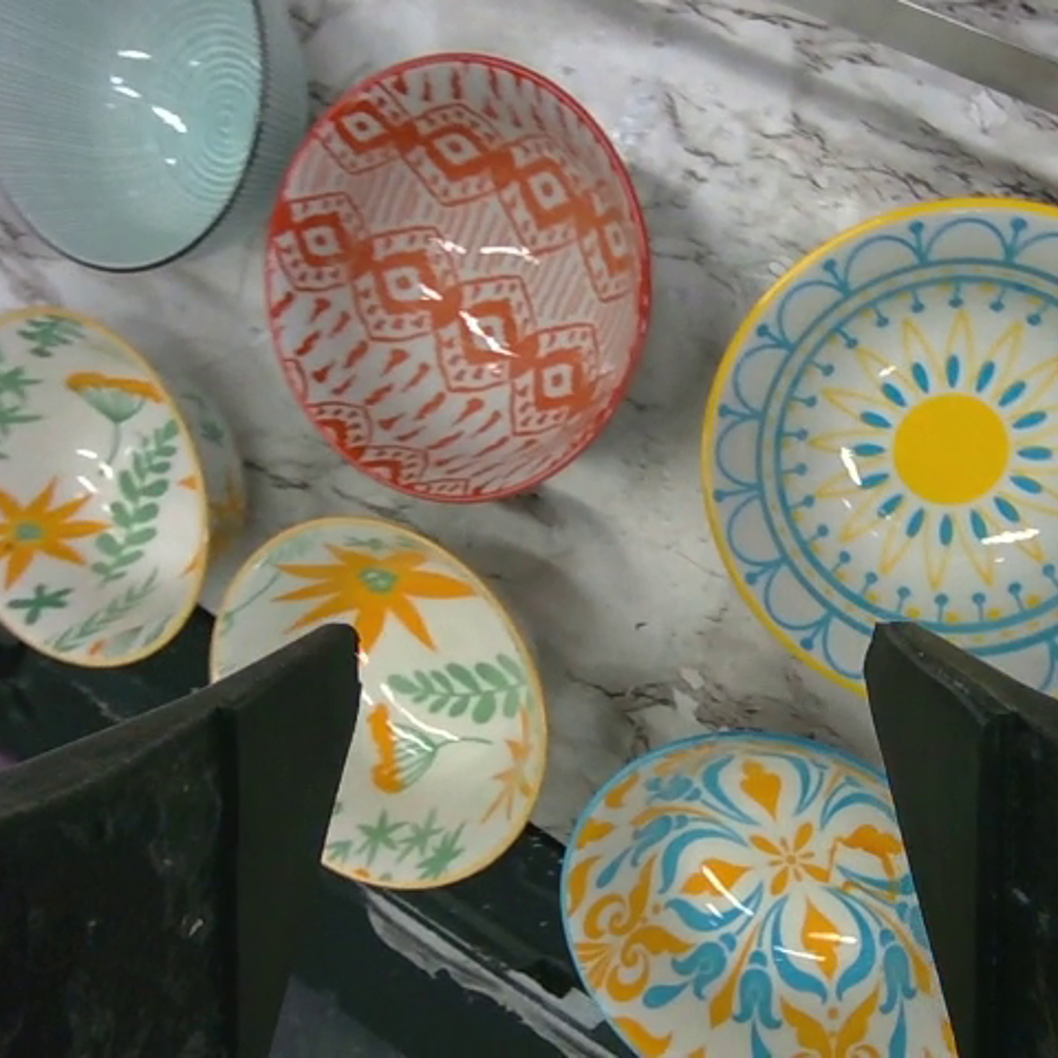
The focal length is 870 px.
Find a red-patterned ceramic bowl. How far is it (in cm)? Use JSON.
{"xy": [459, 281], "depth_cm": 28.1}
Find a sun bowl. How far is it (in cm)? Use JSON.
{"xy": [973, 435], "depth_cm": 24.4}
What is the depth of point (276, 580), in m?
0.281
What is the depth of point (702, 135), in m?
0.263
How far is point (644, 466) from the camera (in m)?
0.286
